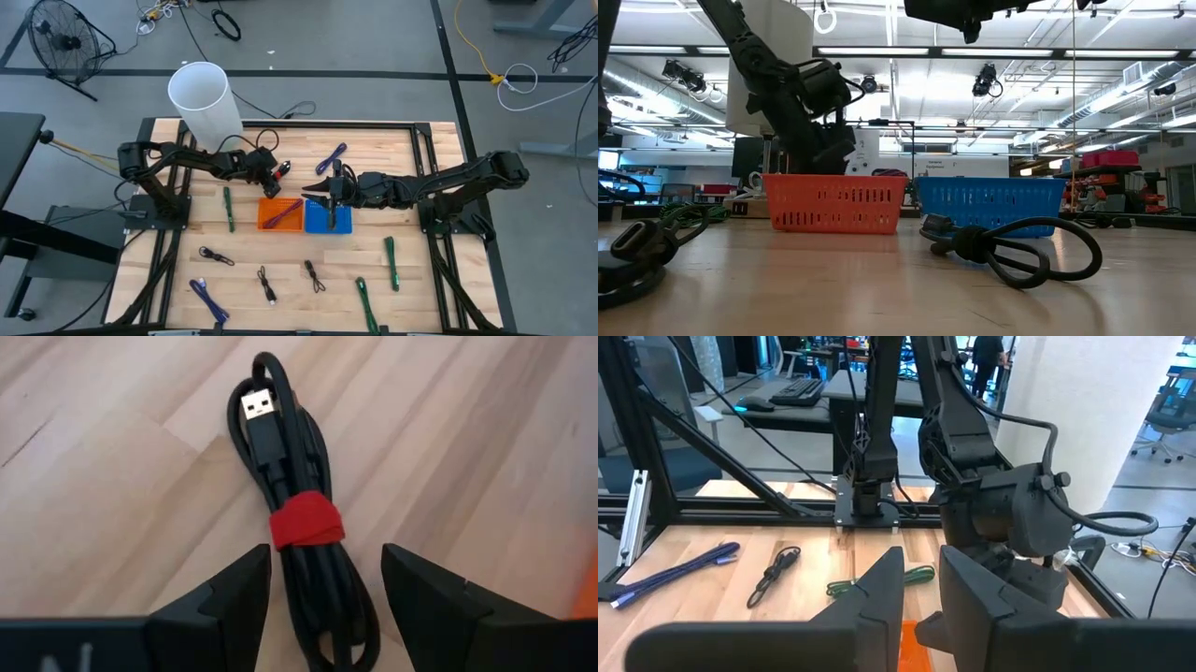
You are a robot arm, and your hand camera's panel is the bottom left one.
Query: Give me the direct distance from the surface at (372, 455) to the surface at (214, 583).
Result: ~3.9 in
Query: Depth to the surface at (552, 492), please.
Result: ~5.8 in
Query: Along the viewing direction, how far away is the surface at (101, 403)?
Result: ~5.4 in
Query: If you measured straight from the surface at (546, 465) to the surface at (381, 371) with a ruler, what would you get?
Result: ~3.8 in
